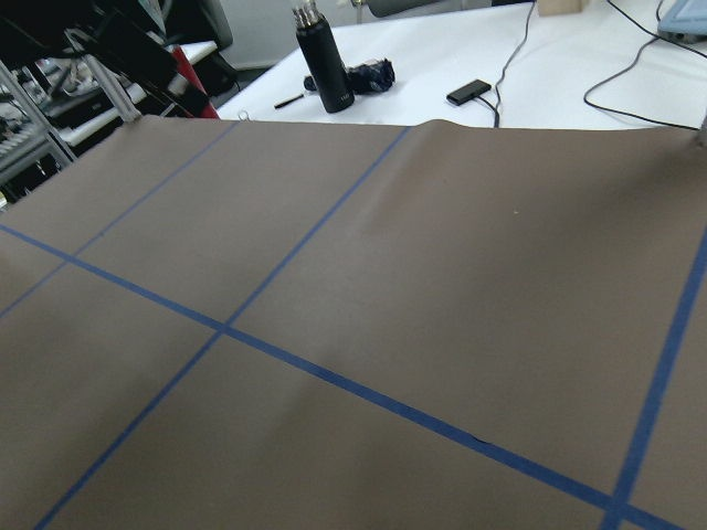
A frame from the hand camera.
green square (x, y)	green square not found
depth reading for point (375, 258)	50.9 cm
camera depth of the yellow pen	not found
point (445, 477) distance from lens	36.2 cm
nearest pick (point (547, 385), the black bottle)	point (547, 385)
